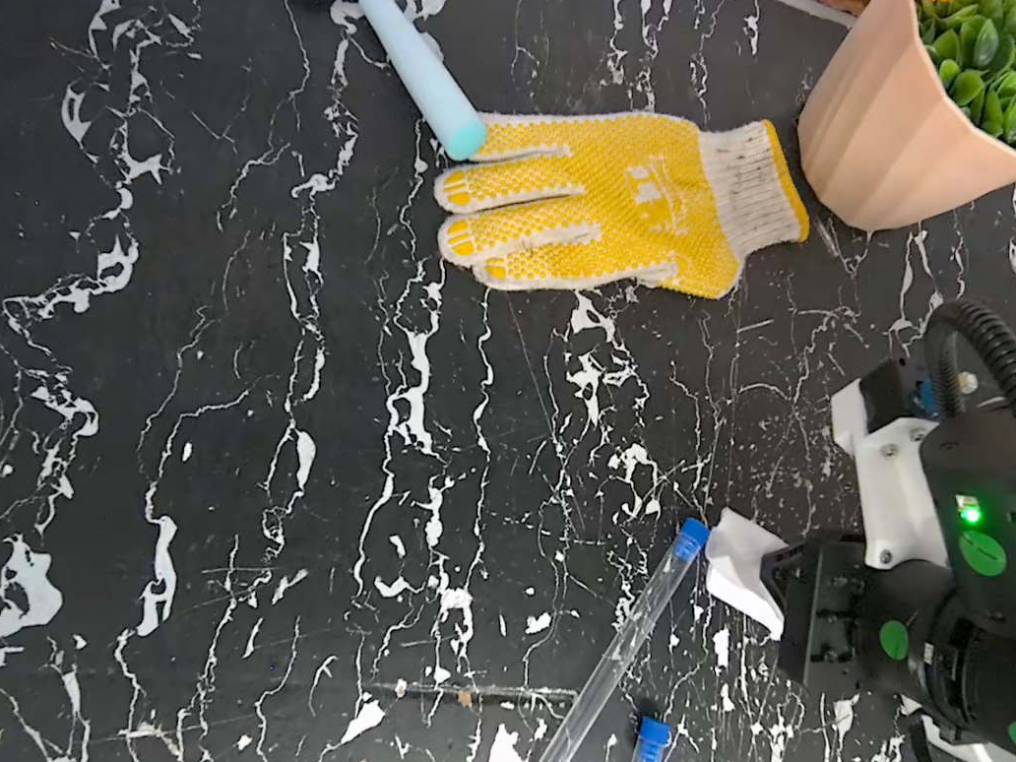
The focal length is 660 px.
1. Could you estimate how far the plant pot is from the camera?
The plant pot sits about 37.2 centimeters away.
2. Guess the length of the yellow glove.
About 23.4 centimeters, I think.
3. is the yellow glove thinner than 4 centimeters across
no
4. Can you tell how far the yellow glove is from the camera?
38.6 centimeters from the camera.
